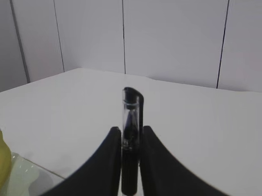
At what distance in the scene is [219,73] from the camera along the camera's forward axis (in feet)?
2.37

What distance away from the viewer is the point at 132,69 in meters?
0.90

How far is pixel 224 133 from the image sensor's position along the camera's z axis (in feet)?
1.49

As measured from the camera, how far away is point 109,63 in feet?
3.13

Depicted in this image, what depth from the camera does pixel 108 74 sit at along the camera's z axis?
3.039 feet

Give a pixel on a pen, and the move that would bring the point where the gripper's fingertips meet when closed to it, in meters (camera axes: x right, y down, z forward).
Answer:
(131, 135), offset (0.001, -0.001, -0.013)

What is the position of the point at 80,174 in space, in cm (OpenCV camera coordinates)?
(-1.8, 3.0, 7.1)

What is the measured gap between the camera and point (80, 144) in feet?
1.42

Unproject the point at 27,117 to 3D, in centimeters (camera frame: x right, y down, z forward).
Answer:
(-28.5, 7.6, 55.4)

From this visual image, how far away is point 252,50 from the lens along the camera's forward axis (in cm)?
64.6

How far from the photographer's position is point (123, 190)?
11.5cm

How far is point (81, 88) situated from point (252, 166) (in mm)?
593

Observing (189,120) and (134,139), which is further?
(189,120)

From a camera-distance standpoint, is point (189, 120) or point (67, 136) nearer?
point (67, 136)

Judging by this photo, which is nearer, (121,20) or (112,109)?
(112,109)

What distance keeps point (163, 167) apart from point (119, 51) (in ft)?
2.80

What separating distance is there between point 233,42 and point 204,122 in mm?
325

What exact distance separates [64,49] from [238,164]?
960mm
